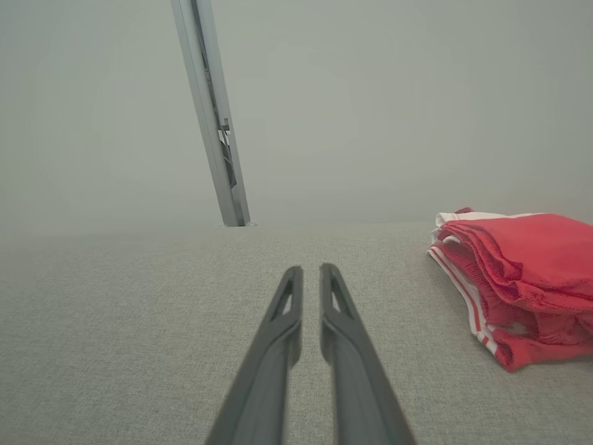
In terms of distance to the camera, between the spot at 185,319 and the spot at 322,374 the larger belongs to the spot at 185,319.
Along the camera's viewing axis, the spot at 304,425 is eighteen centimetres out.
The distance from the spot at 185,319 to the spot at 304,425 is fifteen centimetres.
